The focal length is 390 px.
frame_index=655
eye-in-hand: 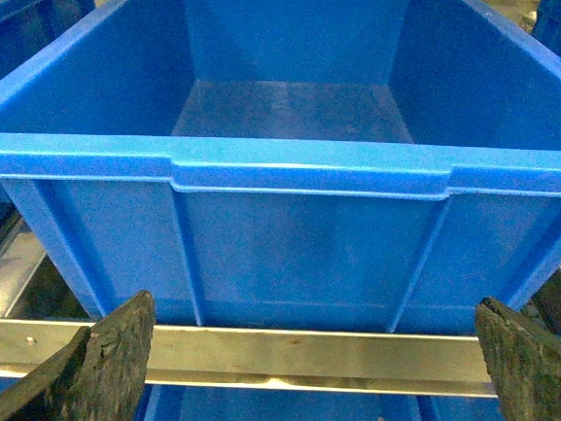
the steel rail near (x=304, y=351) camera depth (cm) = 26.2
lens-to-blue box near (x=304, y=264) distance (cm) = 21.7
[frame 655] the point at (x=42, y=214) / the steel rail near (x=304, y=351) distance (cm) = 18.0
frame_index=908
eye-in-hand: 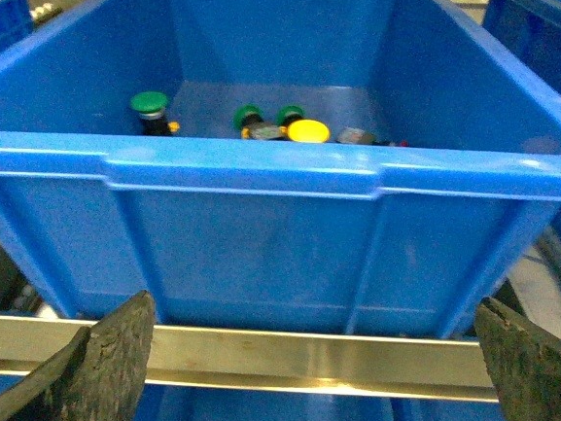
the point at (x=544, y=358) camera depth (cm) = 7.7
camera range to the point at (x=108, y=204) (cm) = 19.2
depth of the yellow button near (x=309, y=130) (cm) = 44.9
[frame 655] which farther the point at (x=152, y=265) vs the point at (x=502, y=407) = point at (x=152, y=265)
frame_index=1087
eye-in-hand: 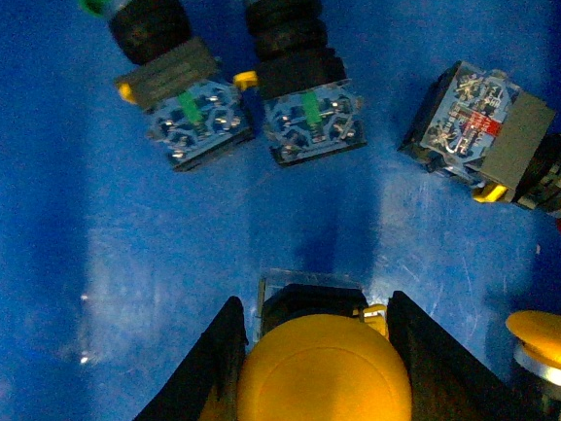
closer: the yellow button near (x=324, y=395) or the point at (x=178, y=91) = yellow button near (x=324, y=395)
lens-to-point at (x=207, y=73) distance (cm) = 14.0
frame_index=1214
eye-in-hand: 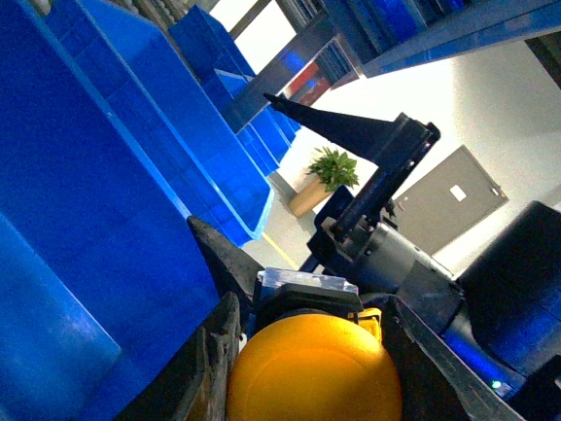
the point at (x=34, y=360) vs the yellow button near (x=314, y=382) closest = yellow button near (x=314, y=382)
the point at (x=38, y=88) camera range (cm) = 32.9
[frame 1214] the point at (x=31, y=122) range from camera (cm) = 33.8
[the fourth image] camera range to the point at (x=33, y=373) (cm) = 34.2
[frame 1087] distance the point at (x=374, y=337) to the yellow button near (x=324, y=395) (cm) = 1.6
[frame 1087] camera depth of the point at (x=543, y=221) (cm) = 17.2
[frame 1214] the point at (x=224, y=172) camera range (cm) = 84.2
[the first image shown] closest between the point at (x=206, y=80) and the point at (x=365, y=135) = point at (x=365, y=135)
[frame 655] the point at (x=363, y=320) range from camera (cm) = 25.9
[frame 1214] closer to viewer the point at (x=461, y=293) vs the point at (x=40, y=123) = point at (x=461, y=293)
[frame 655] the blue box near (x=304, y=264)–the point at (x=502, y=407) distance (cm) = 13.4
